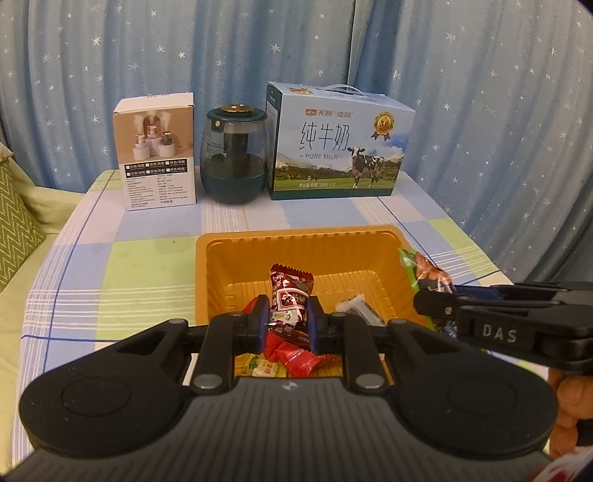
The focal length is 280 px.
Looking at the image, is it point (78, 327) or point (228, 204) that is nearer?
point (78, 327)

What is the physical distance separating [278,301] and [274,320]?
12mm

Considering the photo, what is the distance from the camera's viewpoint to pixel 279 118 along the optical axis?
0.431 metres

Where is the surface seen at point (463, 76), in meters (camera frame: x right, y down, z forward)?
(0.487, -0.443, 0.564)

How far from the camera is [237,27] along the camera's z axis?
0.548 metres

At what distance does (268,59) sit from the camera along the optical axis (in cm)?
64.8

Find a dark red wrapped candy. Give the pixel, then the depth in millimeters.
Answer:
(291, 293), 154 millimeters

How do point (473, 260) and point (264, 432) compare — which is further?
point (473, 260)

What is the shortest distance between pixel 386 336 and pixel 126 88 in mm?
901

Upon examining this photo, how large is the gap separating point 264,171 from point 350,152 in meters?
0.170

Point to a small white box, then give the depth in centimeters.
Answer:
(155, 150), 40.2 centimeters

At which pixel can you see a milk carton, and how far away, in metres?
[338, 148], 0.493 metres

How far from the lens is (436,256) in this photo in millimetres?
453

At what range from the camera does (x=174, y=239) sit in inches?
16.08

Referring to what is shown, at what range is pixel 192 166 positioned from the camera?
443 millimetres

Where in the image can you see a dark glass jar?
[234, 155]

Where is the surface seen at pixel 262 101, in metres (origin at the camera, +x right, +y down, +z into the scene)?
(-0.076, -0.375, 0.714)

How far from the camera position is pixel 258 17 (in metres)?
0.550

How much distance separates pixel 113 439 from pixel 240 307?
0.979 feet

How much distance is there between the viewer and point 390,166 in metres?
0.547

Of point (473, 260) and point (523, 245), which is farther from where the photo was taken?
point (523, 245)

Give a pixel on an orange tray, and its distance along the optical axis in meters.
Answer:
(296,241), 0.345 meters
